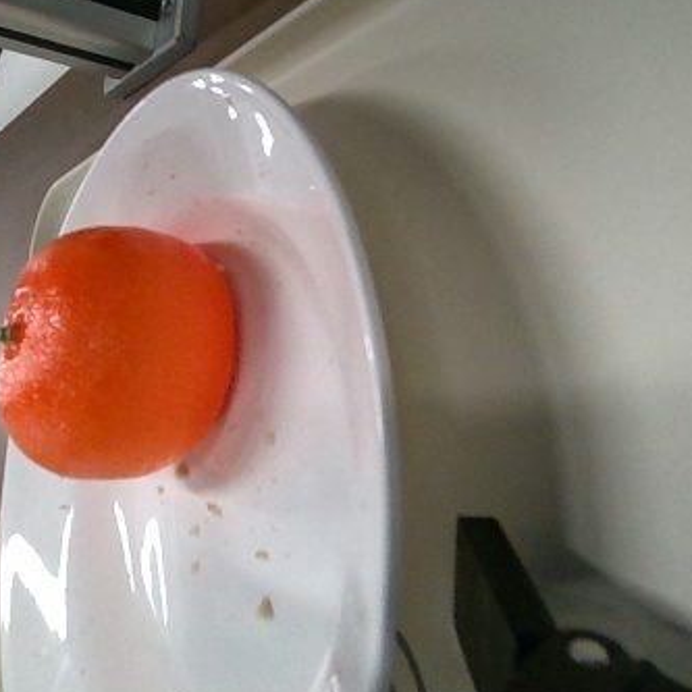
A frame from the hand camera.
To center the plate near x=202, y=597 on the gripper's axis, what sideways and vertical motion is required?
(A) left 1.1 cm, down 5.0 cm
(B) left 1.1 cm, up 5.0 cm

(A)

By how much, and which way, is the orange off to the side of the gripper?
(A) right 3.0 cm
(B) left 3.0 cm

(B)

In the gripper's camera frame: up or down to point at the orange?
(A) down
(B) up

(B)

